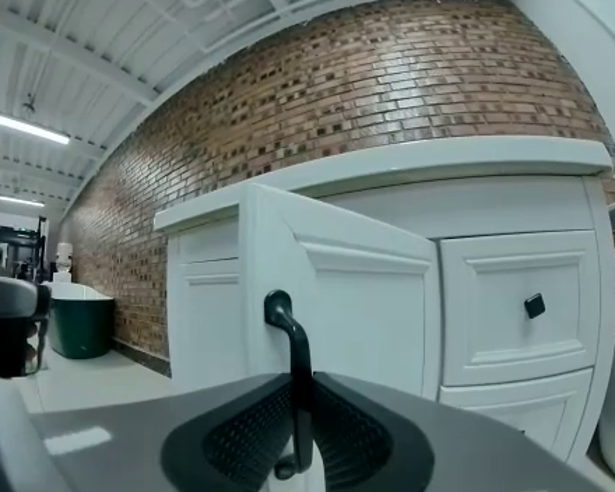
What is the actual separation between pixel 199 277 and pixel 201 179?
1.015 metres

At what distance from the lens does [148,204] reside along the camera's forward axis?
1.503m

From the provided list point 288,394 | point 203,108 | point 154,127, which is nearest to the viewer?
point 288,394

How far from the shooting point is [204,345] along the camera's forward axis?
0.428 m

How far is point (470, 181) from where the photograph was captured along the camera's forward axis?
27.8cm

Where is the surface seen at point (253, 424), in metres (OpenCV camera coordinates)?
(-0.020, 0.067, 0.062)

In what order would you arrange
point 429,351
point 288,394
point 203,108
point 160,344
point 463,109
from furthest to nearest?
1. point 203,108
2. point 160,344
3. point 463,109
4. point 429,351
5. point 288,394

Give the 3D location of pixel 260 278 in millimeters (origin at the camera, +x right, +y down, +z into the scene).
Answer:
(-24, 17, 107)

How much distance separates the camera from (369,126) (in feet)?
2.811

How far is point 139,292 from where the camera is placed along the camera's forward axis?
4.629 ft

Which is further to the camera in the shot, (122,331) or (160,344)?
(122,331)

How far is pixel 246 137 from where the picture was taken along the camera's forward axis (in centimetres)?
114.0

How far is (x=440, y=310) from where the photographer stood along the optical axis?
0.863 ft

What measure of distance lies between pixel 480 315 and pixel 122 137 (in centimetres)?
382.0

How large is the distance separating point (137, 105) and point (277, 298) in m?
3.485

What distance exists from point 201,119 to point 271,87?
61.1 cm

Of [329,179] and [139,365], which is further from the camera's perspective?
[139,365]

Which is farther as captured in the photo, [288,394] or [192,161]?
[192,161]

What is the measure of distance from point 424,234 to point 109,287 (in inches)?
107.26

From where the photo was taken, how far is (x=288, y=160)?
0.996 meters

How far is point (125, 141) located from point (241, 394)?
3.443 metres

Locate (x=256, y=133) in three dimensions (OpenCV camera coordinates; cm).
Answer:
(-28.1, -63.7, 111.5)

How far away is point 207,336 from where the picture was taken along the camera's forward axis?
42.8 cm
